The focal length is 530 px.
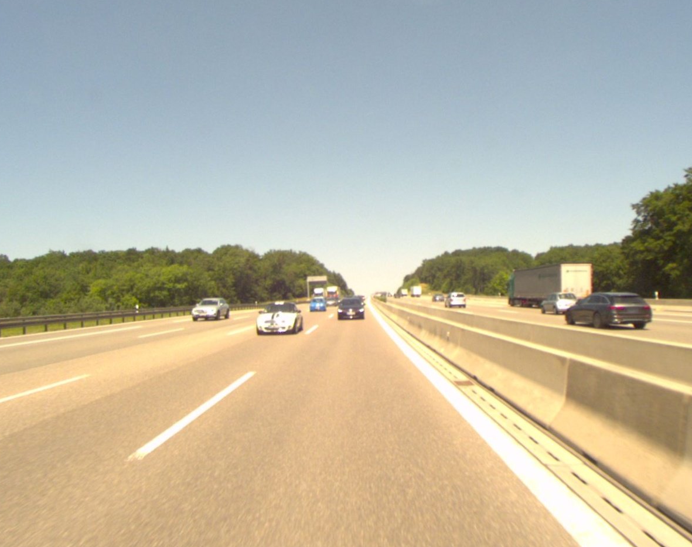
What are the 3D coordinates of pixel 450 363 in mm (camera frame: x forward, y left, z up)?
(11653, -2306, -2000)

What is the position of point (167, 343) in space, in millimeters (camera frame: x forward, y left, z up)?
(20237, 6798, -2721)

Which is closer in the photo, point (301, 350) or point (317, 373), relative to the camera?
point (317, 373)

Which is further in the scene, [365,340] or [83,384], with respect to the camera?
[365,340]

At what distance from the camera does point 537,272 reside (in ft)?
165

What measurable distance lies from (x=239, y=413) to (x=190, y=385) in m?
3.07

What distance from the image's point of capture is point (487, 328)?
16.3 meters

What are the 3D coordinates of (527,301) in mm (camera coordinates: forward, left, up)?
(53218, -18149, -2905)

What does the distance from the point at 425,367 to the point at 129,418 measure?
651 centimetres

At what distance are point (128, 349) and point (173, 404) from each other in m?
10.5

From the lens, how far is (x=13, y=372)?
13.0m

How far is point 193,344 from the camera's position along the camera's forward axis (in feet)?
63.6

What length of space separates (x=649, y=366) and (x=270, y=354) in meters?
10.7

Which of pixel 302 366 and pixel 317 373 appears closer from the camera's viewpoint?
pixel 317 373

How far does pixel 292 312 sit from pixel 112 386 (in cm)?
1237

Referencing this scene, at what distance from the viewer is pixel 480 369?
9.36 meters

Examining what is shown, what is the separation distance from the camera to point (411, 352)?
15.3 metres

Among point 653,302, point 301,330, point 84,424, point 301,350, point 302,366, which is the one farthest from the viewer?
point 301,330

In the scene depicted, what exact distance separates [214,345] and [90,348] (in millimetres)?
4900

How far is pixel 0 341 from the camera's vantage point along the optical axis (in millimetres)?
24156

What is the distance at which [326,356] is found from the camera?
14682mm

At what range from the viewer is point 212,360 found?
14574mm

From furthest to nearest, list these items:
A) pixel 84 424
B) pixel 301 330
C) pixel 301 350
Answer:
1. pixel 301 330
2. pixel 301 350
3. pixel 84 424
